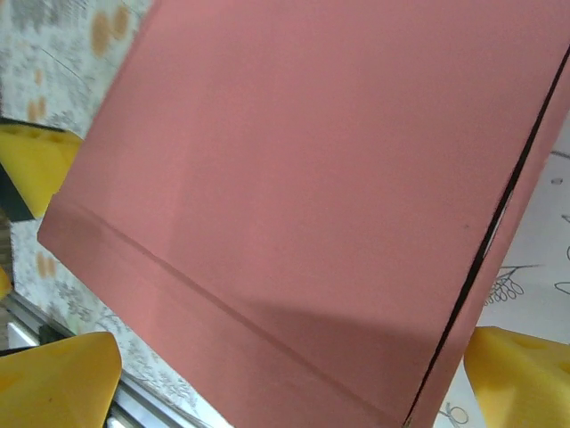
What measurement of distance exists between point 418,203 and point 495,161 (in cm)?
2.2

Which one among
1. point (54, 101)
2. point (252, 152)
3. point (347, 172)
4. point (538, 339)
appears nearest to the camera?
point (538, 339)

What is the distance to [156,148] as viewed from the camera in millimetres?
153

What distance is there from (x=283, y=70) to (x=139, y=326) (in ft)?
0.357

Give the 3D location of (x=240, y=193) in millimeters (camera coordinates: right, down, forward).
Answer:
(-17, -7, 124)

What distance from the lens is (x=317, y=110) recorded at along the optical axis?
4.51 inches

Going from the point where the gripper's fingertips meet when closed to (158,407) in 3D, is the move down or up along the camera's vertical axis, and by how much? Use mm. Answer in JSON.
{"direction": "down", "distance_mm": 134}

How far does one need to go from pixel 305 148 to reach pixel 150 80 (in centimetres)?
9.8

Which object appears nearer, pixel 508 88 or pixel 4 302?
pixel 508 88

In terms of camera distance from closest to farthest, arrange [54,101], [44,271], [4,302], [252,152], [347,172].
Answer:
[347,172] < [252,152] < [54,101] < [44,271] < [4,302]

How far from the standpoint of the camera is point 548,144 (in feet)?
0.289

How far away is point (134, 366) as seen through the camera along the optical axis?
1.062ft

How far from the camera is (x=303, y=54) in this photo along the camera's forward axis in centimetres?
12.2

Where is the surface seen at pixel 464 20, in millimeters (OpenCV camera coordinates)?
(50, -55, 98)

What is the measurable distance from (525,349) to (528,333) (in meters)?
0.064

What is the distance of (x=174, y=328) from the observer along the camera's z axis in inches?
4.77

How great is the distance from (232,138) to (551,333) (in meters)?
0.135

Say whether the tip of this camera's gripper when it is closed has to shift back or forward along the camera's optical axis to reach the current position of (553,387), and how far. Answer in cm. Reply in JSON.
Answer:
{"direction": "back", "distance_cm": 2.9}

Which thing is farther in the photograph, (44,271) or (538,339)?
(44,271)

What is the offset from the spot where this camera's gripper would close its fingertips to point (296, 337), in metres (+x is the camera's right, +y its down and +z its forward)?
(0.001, -0.001, 0.005)

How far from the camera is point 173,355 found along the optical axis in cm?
11.8

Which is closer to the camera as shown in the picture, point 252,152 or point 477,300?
point 477,300

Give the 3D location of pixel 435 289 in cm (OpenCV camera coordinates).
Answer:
(3.7, 1.9, 8.6)

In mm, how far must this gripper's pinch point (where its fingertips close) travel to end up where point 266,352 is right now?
12

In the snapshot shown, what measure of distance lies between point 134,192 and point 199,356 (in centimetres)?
8.0

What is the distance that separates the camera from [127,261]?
14.3 centimetres

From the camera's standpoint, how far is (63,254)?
0.552ft
